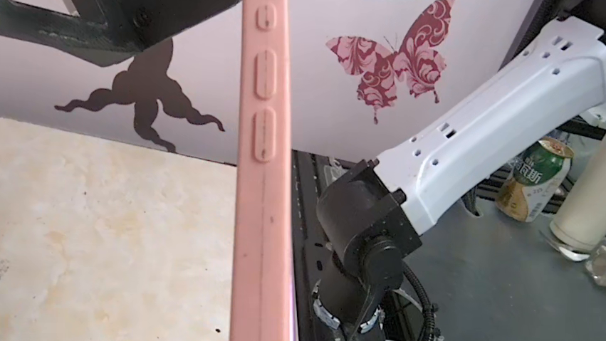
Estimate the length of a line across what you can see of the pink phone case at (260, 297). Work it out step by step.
Actual size ≈ 1.1 cm
Endpoints: (231, 297), (292, 298)
Apparent size = √((292 - 231)² + (298 - 297)²) = 61 px
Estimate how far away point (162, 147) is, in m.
0.755
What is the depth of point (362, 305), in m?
0.446
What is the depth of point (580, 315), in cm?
59.5
